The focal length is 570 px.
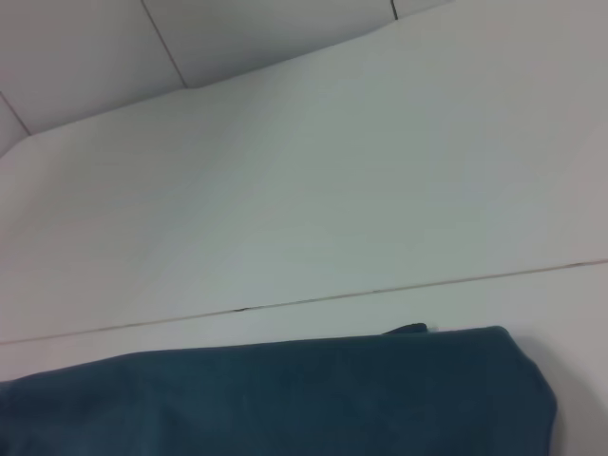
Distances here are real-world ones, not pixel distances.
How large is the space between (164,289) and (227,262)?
6.4 cm

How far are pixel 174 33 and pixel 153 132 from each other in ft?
0.60

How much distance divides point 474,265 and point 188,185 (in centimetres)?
40.3

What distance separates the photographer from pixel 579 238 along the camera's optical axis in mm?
399

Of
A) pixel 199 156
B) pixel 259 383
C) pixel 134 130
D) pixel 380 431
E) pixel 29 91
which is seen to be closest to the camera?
pixel 380 431

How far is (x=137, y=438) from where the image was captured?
398 mm

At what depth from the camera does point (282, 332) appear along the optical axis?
1.421 feet

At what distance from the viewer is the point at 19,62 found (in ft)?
3.51

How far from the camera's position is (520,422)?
302mm

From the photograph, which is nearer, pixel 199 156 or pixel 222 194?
pixel 222 194

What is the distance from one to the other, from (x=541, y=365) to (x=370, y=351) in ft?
0.34

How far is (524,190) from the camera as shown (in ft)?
1.52

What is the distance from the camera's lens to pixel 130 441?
398mm

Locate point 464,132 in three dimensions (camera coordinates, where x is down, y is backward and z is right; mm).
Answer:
(-96, -569, 152)

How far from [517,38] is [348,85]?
21.4 centimetres

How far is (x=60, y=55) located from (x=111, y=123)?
0.16m

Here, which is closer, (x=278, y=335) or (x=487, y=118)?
(x=278, y=335)

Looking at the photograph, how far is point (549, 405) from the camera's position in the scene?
30.3 centimetres

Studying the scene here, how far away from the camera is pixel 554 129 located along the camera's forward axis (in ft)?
1.69

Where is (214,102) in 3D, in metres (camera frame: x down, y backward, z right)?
(-0.205, -0.922, -0.152)

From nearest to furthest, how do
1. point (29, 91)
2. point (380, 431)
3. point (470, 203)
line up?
1. point (380, 431)
2. point (470, 203)
3. point (29, 91)

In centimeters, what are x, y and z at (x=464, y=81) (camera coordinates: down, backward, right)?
(-16.9, -65.6, 17.5)

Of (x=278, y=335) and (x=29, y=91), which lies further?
(x=29, y=91)
